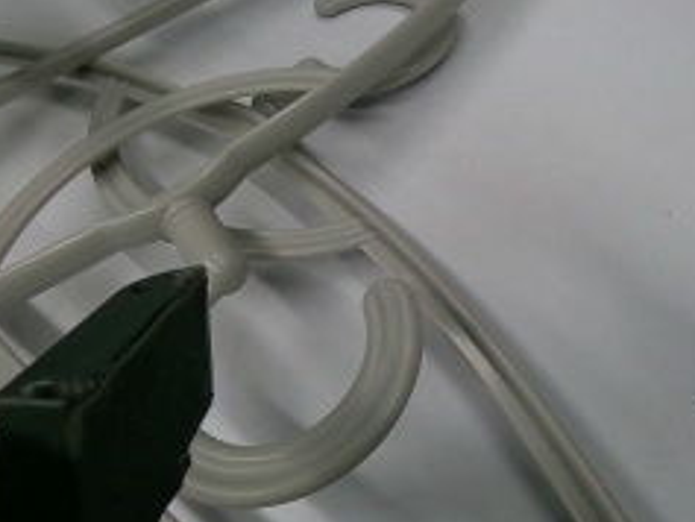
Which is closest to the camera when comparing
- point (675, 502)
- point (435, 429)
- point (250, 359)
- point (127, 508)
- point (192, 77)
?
point (127, 508)

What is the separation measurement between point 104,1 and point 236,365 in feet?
0.610

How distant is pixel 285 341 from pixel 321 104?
0.077m

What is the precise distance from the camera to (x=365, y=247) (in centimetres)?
18.0

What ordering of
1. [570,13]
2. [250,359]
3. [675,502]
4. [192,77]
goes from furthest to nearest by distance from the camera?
[192,77]
[570,13]
[250,359]
[675,502]

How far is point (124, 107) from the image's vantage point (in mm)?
225

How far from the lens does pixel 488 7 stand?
0.225 meters

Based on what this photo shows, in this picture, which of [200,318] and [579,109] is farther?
[579,109]

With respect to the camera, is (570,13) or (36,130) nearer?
(570,13)

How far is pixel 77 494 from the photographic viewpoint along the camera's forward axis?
0.064 m

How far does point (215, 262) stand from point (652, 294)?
110 mm

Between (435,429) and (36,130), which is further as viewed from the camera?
(36,130)

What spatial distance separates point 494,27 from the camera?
219mm

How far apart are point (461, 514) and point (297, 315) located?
0.224 feet

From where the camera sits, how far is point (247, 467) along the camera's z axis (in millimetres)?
140

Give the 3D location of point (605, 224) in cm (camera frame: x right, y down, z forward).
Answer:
(7.2, -1.0, 17.2)

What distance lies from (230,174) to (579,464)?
4.76 inches

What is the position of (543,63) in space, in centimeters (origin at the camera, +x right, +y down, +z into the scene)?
(6.5, -6.6, 20.6)

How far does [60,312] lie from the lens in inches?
7.85

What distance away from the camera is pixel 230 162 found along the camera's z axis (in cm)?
18.8

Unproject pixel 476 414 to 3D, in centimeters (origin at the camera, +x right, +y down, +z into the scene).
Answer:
(3.2, 3.8, 15.4)

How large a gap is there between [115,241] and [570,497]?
138 mm

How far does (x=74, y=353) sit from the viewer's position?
7.3 centimetres
